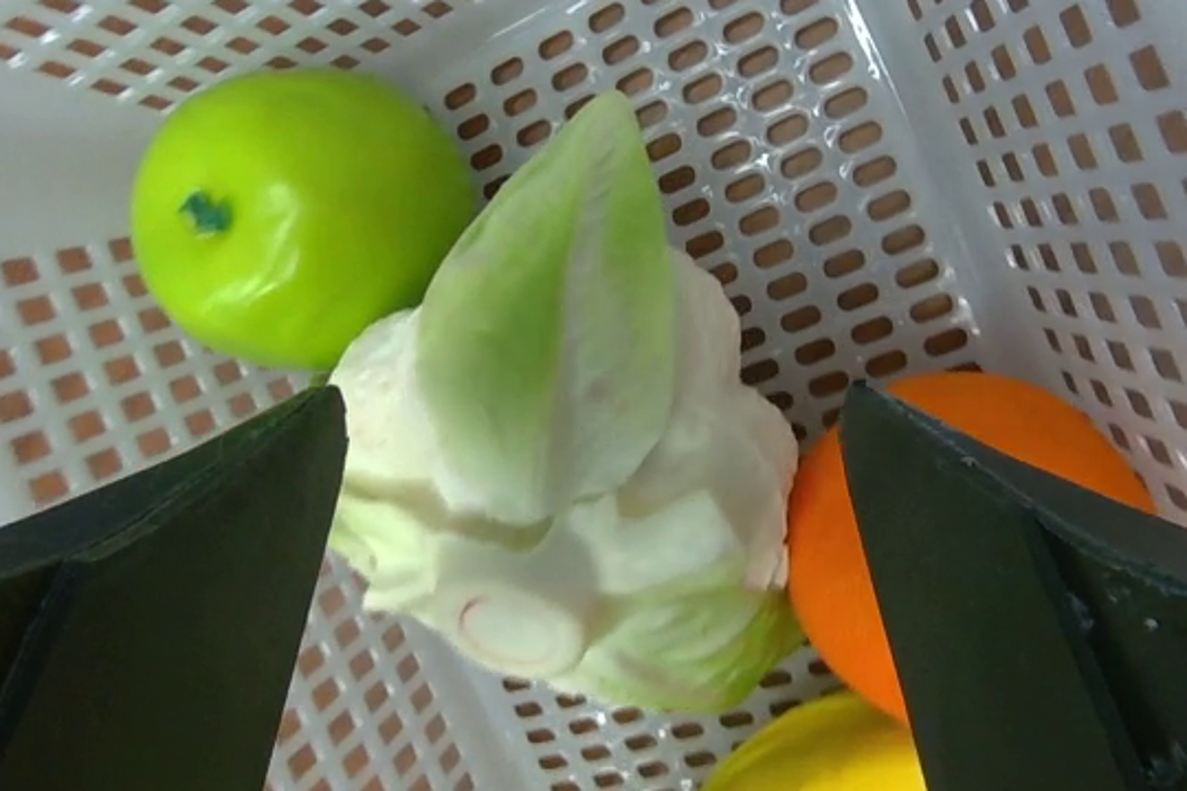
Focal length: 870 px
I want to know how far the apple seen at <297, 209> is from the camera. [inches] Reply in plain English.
From the lens, the apple seen at <297, 209> is about 7.3 inches away.
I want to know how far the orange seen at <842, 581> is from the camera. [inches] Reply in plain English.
From the lens, the orange seen at <842, 581> is about 7.0 inches away.
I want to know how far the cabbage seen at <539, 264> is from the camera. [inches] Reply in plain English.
From the lens, the cabbage seen at <539, 264> is about 6.2 inches away.
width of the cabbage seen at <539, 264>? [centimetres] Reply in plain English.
The cabbage seen at <539, 264> is roughly 9.7 centimetres across.
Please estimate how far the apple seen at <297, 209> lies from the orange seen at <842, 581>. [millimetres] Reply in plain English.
The orange seen at <842, 581> lies at a distance from the apple seen at <297, 209> of about 139 millimetres.
